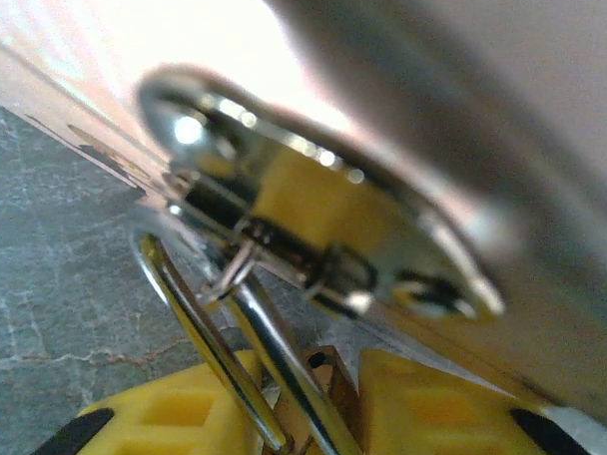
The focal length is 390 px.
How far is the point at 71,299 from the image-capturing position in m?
0.083

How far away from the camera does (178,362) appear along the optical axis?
0.090 meters

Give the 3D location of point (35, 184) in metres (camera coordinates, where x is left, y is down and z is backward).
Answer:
(0.056, -0.009, -0.082)

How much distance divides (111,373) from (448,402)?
0.069m

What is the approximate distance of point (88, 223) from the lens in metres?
0.085

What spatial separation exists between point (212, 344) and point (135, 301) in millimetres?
35

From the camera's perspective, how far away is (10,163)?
0.264 feet

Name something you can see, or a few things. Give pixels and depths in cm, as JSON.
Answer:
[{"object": "padlock", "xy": [206, 336], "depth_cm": 6.0}]

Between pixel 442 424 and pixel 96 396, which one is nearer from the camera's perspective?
pixel 442 424

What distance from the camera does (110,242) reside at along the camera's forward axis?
3.39 inches

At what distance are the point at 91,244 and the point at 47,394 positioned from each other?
0.031m

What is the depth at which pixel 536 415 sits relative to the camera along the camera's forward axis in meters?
0.062

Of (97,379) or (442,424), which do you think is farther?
(97,379)

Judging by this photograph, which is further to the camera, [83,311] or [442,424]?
[83,311]

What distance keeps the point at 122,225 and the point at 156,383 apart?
0.035 metres

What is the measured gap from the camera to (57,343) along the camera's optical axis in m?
0.081

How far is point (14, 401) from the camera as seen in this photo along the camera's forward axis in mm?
78

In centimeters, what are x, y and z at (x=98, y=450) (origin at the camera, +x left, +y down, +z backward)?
(2.9, 3.1, -5.5)
